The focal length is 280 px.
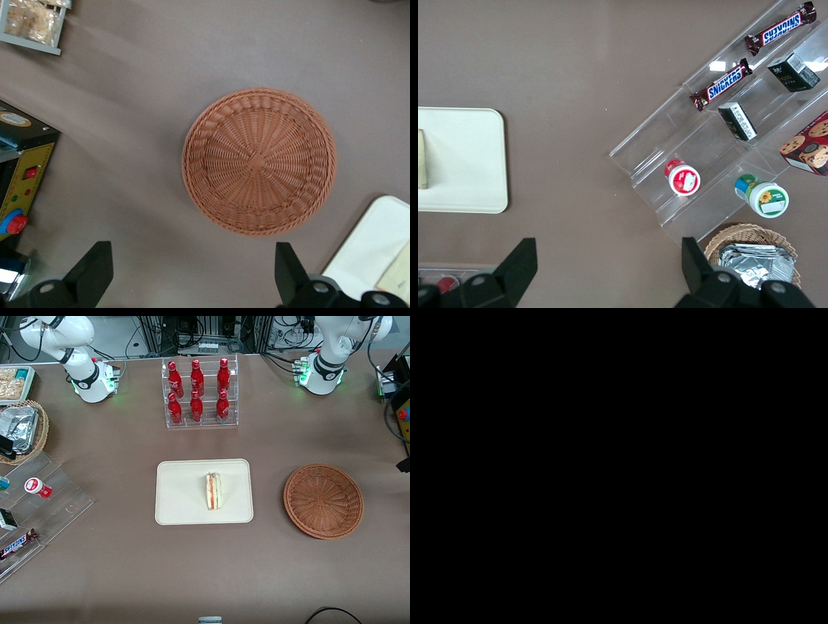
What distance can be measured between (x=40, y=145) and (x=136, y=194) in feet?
0.703

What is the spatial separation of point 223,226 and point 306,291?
1.555 feet

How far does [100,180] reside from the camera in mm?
632

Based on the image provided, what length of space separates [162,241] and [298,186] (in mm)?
330

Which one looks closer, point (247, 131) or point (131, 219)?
point (247, 131)

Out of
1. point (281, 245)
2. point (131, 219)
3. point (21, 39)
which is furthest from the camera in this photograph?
point (131, 219)

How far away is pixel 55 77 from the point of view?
1.956ft

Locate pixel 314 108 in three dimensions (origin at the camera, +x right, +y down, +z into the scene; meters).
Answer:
(0.219, -0.091, 0.549)

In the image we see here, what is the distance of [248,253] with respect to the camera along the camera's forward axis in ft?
2.063

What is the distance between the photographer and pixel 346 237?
1.955 ft

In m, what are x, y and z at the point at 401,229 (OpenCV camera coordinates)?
(0.424, 0.162, 0.576)

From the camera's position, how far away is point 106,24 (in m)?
0.563

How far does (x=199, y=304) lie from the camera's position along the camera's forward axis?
67.0 centimetres

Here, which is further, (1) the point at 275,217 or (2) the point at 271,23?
(1) the point at 275,217

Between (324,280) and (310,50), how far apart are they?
498 mm

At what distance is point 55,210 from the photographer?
66.0cm

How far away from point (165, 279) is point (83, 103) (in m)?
0.443

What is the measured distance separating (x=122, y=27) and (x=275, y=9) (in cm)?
30.0

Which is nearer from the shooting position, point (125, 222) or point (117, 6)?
point (117, 6)

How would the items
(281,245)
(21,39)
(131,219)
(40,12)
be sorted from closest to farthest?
(281,245) < (21,39) < (40,12) < (131,219)

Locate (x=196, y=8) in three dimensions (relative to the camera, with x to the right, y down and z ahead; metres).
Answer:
(-0.015, -0.280, 0.538)

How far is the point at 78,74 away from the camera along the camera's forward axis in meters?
0.590

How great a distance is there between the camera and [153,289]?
67.5 cm
